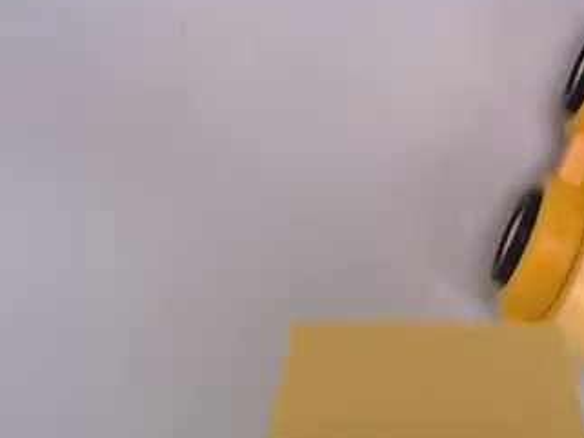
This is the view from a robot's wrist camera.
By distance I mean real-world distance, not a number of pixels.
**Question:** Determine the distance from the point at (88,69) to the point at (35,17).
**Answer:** Around 0.021m.

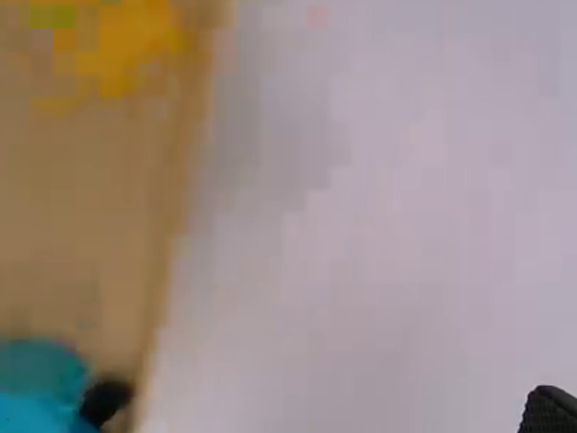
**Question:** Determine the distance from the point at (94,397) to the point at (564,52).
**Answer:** Around 0.200m.

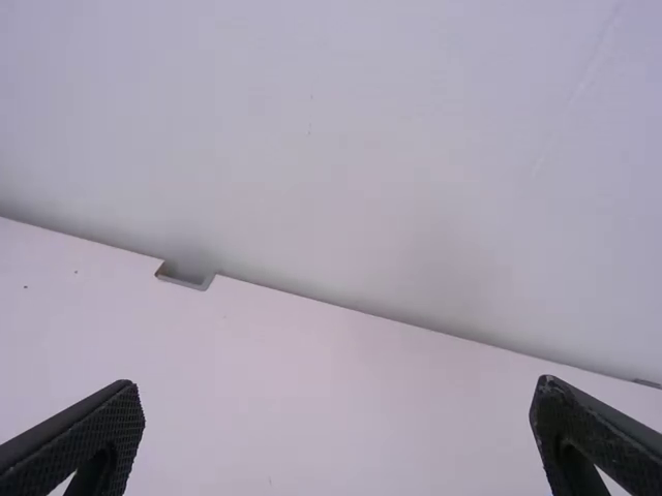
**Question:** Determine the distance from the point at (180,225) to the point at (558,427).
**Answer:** Around 0.465m.

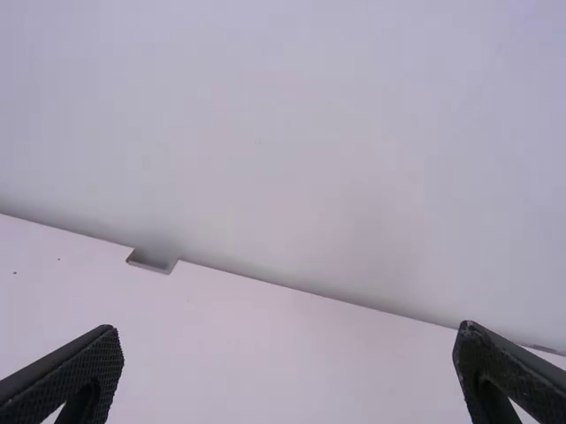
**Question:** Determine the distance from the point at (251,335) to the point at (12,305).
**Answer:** Around 0.276m.

